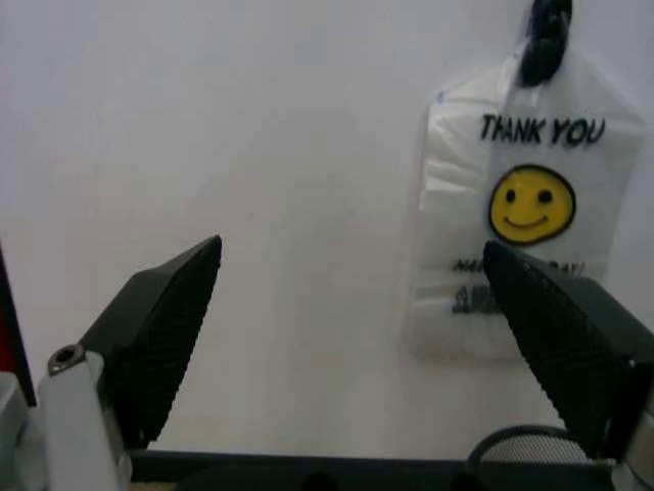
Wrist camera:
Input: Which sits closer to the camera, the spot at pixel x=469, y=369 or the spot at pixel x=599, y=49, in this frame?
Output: spot at pixel x=599, y=49
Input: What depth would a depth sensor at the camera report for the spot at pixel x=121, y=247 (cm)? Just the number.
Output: 51.3
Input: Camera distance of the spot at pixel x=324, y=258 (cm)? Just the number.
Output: 51.4
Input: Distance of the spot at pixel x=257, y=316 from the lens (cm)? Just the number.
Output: 53.8
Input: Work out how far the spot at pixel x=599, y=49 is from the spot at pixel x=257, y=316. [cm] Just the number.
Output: 56.5
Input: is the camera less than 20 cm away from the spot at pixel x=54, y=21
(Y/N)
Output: N
